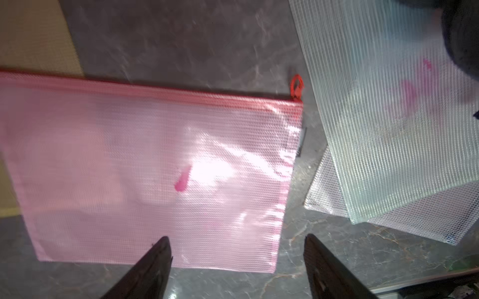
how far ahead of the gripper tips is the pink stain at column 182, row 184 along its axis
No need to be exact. 11 cm.
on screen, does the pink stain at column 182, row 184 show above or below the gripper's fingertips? Above.
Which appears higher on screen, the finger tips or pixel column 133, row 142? Pixel column 133, row 142.
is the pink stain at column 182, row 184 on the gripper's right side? No.
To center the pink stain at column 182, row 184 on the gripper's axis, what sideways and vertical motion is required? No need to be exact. 7 cm to the left / 4 cm down.
